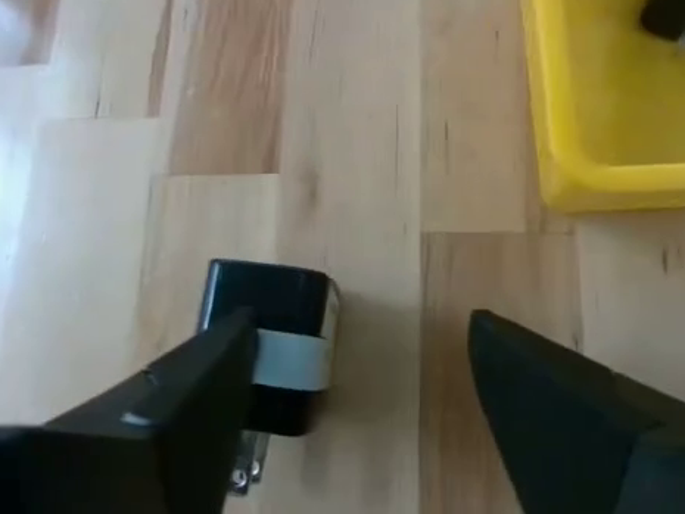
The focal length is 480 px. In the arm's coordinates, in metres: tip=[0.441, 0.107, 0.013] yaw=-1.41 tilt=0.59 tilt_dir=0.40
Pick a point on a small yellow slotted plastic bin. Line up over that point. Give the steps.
Small yellow slotted plastic bin: pixel (668, 128)
Spot straight below the gripper: (381, 341)
Gap right in the image ≈ 0.086 m
Gap up in the image ≈ 0.060 m
Image right, in the arm's axes = (cos(yaw), sin(yaw)) = (cos(-1.41), sin(-1.41)) = (0.160, -0.987)
Image up, in the arm's axes = (-sin(yaw), cos(yaw)) = (0.987, 0.160)
Move = gap right × image right + gap up × image up = 0.086 × (0.160, -0.987) + 0.060 × (0.987, 0.160) = (0.073, -0.075) m
New position = tip + move = (0.441, 0.107) + (0.073, -0.075) = (0.514, 0.032) m
Length of the move = √(0.073² + (-0.075)²) = 0.105 m
Lined up already (within 0.02 m)? 0.105 ≥ 0.02, so no
